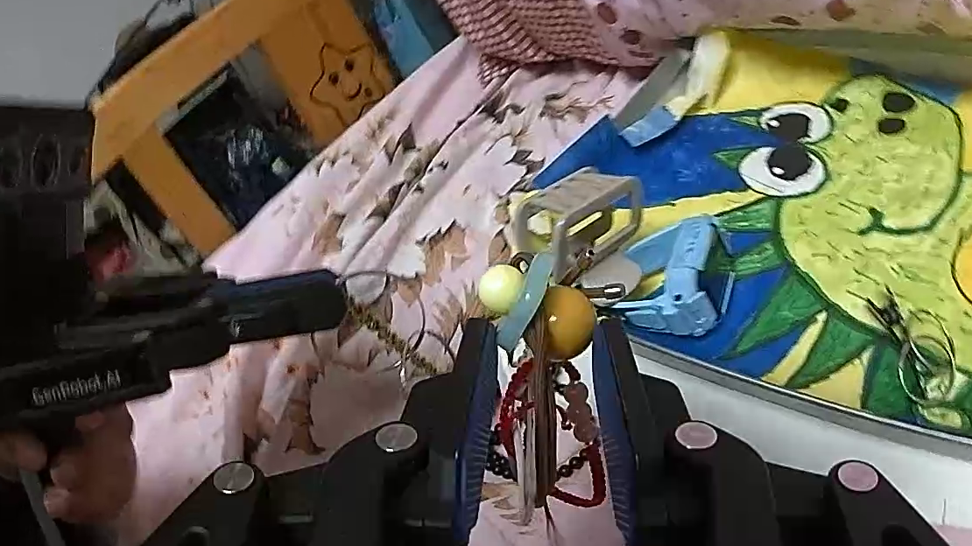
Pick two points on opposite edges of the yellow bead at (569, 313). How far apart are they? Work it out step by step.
Physical size ≈ 1.8 cm
Endpoints: (569, 287), (569, 360)
Size in pixels = 360 - 287 = 73 px
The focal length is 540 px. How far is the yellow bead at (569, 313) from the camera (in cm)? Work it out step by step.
Depth = focal length · physical size / size in pixels = 540 · 1.8 / 73 = 13.3 cm
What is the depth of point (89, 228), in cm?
130.3
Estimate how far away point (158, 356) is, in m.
0.122
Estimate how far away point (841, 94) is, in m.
0.311
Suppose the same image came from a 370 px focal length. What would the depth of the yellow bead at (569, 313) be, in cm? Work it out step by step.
Depth = focal length · physical size / size in pixels = 370 · 1.8 / 73 = 9.1 cm
